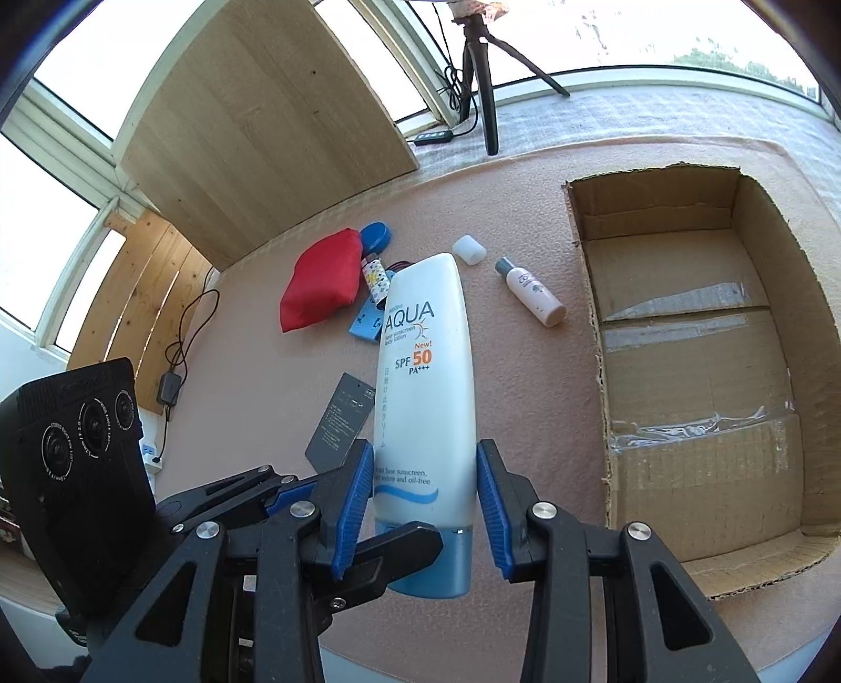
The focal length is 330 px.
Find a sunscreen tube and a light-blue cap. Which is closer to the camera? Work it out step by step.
Sunscreen tube: pixel (424, 406), depth ≈ 11.9 cm
Light-blue cap: pixel (445, 579), depth ≈ 9.7 cm
Depths: 9.7 < 11.9
Closer to the camera: light-blue cap
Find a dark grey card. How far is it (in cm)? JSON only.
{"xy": [348, 409], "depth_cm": 28.9}
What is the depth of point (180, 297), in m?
0.621
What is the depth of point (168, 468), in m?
0.465
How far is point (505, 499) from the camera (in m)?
0.085
